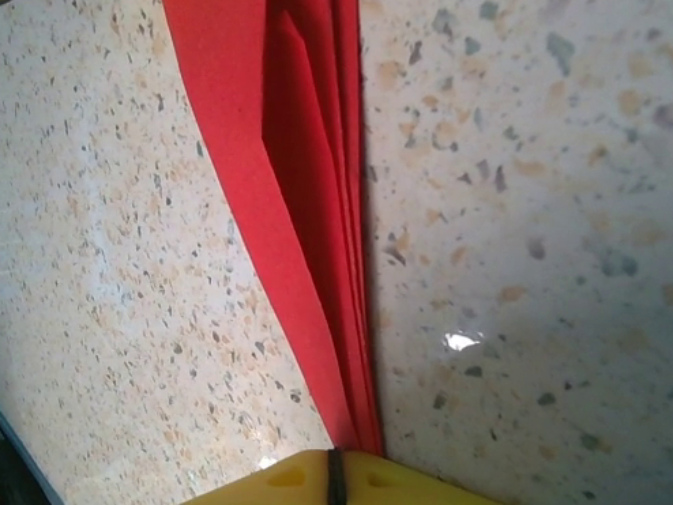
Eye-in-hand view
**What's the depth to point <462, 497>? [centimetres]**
7.0 centimetres from the camera.

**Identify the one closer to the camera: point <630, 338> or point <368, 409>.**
Going with point <630, 338>.

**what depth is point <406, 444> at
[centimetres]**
Its depth is about 8.2 centimetres.

